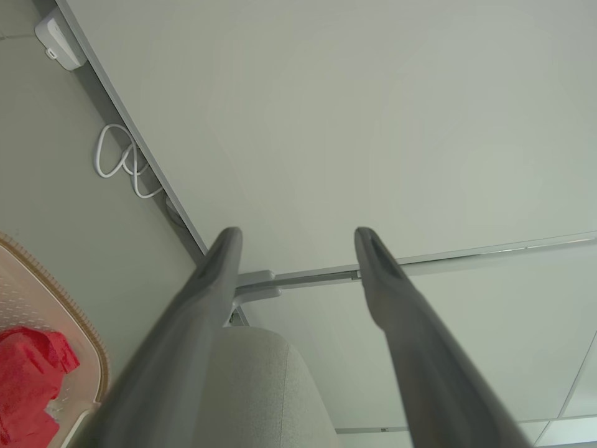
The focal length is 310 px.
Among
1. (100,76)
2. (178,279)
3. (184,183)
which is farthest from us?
(178,279)

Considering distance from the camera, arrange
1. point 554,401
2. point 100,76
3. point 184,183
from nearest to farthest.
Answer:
point 100,76 → point 184,183 → point 554,401

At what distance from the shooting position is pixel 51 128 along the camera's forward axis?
1.897 ft

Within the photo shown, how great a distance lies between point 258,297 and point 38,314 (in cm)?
66.7

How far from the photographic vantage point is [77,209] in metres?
0.61

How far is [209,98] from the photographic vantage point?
63.7cm

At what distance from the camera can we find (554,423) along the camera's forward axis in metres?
1.35

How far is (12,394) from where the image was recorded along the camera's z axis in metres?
0.31

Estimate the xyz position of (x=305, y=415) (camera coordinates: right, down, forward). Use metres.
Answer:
(0.014, 0.382, 0.611)

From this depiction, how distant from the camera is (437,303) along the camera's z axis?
94.5cm

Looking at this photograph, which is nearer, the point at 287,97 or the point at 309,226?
the point at 287,97

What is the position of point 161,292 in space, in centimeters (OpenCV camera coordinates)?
(-35.5, 18.0, 81.1)

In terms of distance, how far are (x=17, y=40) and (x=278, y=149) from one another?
52.2cm

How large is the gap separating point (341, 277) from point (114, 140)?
71.8cm

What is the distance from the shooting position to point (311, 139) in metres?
0.68

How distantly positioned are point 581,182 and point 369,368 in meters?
0.98

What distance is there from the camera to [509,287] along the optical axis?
876mm

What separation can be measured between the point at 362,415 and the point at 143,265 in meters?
1.37

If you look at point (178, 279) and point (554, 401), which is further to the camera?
point (554, 401)

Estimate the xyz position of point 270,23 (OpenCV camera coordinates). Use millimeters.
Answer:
(-51, -370, 544)

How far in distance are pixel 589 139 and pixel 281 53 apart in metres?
0.68

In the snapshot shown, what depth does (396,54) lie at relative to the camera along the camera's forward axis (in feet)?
1.83

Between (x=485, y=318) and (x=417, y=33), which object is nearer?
(x=417, y=33)
